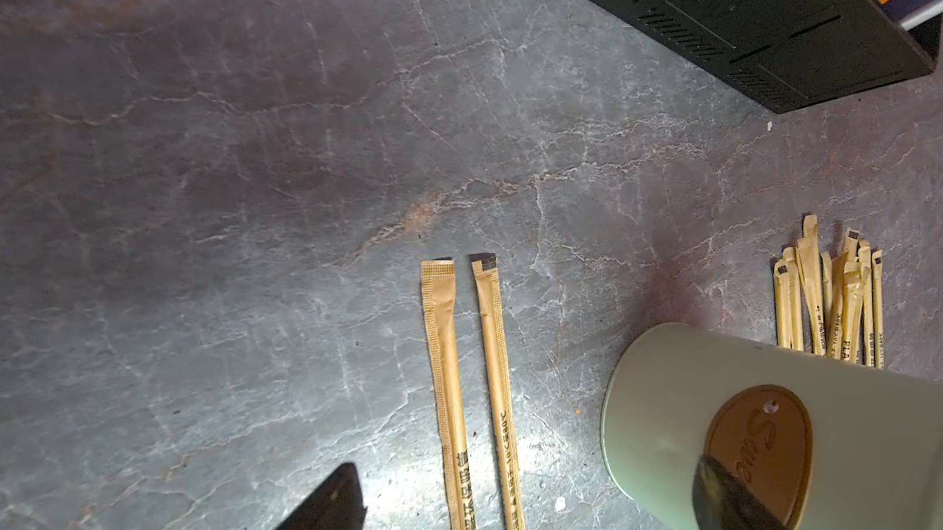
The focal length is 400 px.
lateral move to align with the brown leather-like oval label ... right by 92 mm
approach-axis distance from the jaw tips to the brown leather-like oval label ... 46 mm
